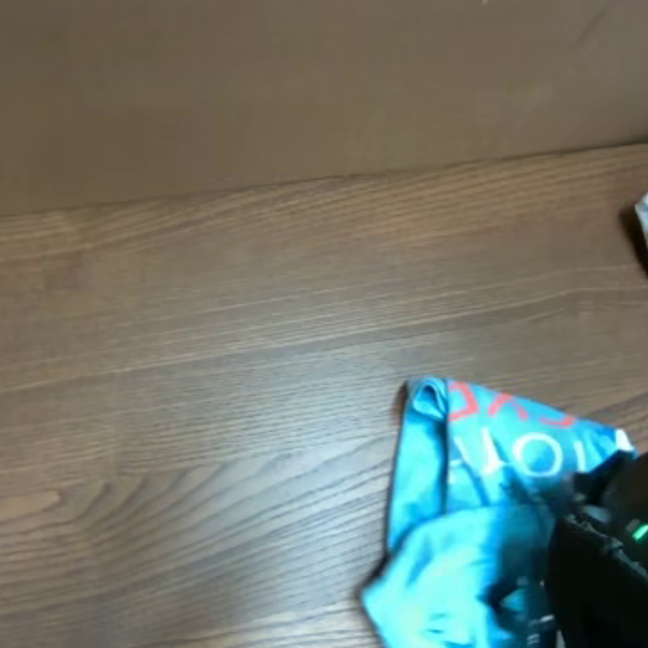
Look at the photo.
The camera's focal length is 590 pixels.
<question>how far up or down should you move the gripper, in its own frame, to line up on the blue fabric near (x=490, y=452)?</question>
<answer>9.0 inches down</answer>
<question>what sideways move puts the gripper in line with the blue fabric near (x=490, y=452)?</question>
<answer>6.9 inches to the right</answer>
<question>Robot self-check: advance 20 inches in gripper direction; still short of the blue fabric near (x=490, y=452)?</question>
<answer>no</answer>
